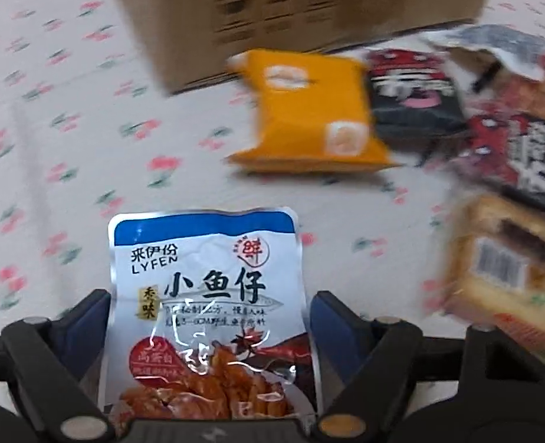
larger camera distance the point at (182,64) or the point at (417,16): point at (417,16)
depth of the point at (187,115) (centimeters): 20.9
distant one of the point at (380,224), the point at (534,366): point at (380,224)
estimated 3D distance, the point at (423,118) to the point at (417,16) (centimeters): 10.1
dist the point at (182,64) to the point at (265,406) (centimeters): 15.6
